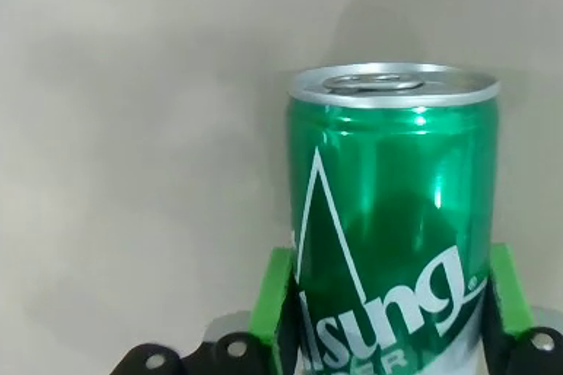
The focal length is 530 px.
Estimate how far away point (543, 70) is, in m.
0.149
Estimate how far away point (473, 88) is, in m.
0.118
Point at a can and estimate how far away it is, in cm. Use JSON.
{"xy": [393, 145], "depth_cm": 10.8}
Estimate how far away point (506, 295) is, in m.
0.118
